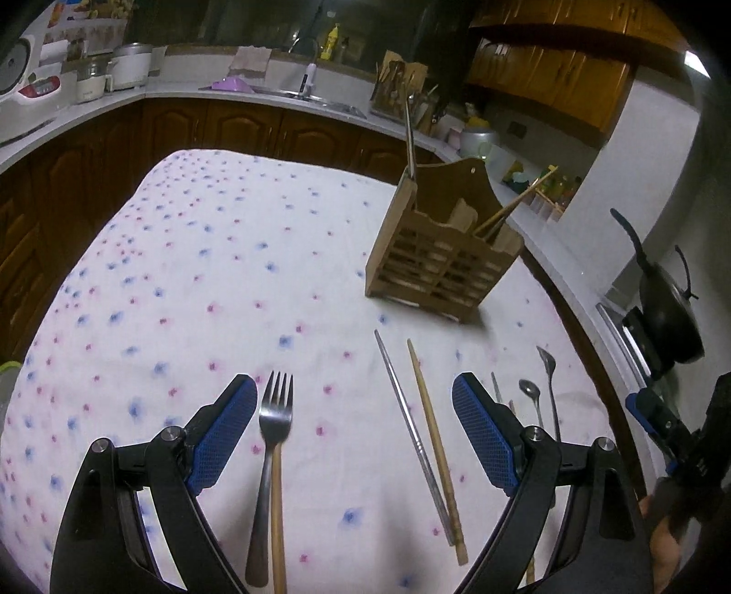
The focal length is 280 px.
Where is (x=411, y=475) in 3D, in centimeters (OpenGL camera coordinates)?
(4.8, -14.0, -19.1)

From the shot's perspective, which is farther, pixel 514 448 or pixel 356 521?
pixel 356 521

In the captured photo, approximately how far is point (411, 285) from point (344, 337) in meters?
0.101

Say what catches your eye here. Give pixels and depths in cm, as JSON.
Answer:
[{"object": "steel fork", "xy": [270, 452], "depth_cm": 17.4}, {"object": "wooden stick", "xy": [275, 517], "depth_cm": 14.1}]

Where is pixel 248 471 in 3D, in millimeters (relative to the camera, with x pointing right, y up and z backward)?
(-70, -117, -158)

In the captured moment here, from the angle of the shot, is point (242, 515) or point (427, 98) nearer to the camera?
point (242, 515)

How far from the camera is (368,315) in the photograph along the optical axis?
30.3 cm

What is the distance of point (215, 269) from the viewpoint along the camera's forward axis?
27.3 centimetres

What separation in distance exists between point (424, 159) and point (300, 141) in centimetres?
57.8

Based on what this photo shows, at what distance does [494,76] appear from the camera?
1054 mm

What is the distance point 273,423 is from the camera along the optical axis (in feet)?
0.623

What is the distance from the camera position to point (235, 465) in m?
0.158

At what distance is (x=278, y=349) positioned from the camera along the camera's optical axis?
0.237 m

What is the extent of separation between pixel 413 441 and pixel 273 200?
377 mm

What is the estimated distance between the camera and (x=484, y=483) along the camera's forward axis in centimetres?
19.8

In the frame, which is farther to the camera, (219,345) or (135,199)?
(135,199)

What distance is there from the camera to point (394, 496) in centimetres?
17.6

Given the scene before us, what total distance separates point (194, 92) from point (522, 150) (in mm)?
1703
